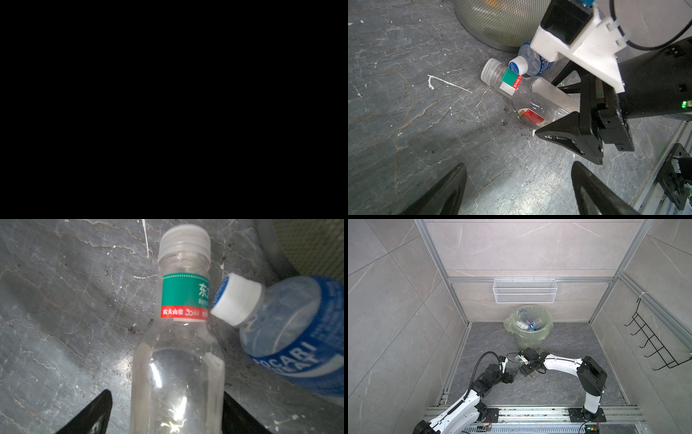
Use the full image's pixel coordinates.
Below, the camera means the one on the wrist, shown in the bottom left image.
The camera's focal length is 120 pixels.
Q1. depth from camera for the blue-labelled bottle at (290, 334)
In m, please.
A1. 0.064 meters

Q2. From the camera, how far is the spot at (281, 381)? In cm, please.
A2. 11.9 centimeters

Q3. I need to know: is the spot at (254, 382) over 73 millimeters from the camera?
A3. Yes

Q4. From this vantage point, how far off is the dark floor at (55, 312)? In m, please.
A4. 0.140 meters

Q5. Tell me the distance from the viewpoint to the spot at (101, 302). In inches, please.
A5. 5.3 inches

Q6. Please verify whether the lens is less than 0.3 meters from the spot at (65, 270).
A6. Yes

